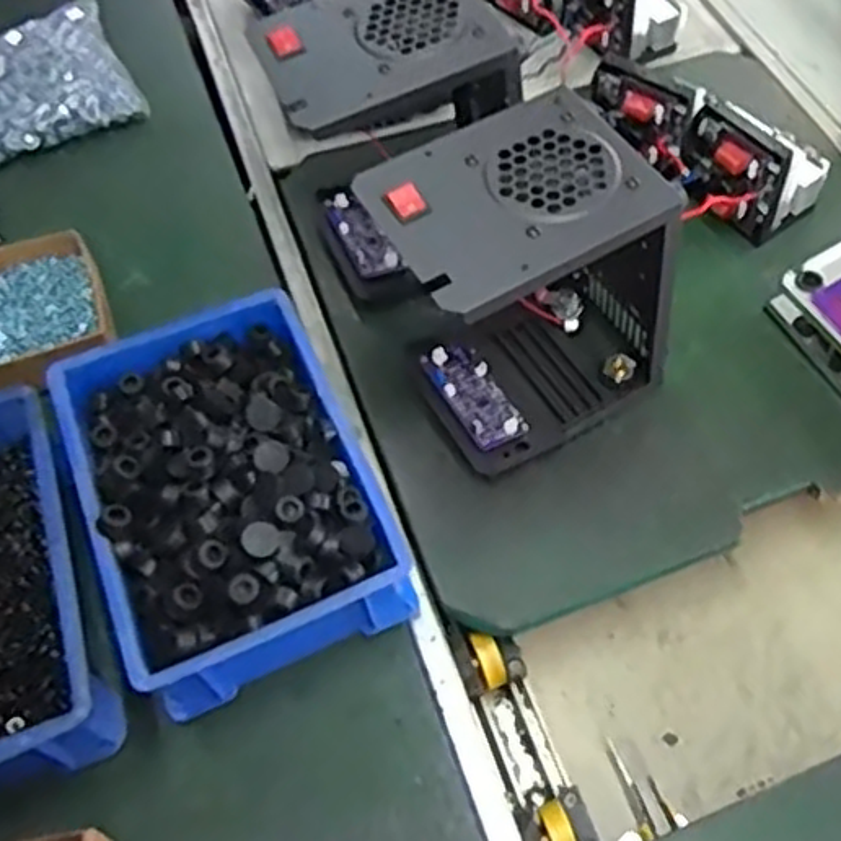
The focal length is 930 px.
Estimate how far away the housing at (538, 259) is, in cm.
73.7
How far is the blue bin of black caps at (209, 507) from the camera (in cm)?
72.7
